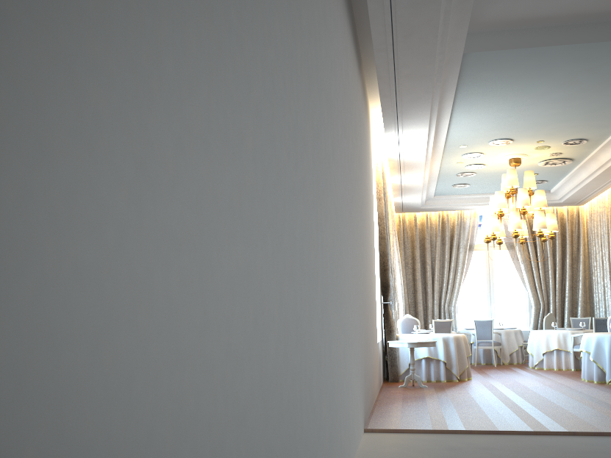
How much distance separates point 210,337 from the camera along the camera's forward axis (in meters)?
1.66

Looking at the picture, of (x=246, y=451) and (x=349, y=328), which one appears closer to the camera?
(x=246, y=451)

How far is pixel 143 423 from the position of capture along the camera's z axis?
1.22 m

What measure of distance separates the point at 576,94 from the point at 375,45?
400cm

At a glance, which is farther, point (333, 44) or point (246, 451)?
point (333, 44)

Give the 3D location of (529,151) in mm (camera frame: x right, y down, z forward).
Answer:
(4324, -1500, 12701)

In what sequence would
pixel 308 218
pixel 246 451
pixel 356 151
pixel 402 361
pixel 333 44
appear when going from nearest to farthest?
pixel 246 451 → pixel 308 218 → pixel 333 44 → pixel 356 151 → pixel 402 361

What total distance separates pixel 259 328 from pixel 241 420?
37 centimetres

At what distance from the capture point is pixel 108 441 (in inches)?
42.3

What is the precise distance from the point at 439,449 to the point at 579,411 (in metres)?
2.90

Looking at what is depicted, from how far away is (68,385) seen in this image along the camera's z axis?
3.14 feet

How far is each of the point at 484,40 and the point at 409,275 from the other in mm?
10838

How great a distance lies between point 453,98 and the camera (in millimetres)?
9455

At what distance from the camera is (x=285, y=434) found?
102 inches

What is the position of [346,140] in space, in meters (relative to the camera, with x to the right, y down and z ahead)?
(0.37, -0.80, 5.91)

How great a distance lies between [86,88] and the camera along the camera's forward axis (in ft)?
3.47

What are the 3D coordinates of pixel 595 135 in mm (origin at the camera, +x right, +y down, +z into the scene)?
(5148, -1652, 11702)

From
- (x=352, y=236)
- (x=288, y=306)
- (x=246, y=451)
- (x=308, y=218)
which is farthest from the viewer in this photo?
(x=352, y=236)

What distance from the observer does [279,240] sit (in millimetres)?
2621

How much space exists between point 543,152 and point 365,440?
27.7ft

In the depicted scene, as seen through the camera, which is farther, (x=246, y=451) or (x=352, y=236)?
(x=352, y=236)

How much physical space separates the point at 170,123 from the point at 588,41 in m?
7.54

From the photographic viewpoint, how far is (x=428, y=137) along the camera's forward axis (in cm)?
1084
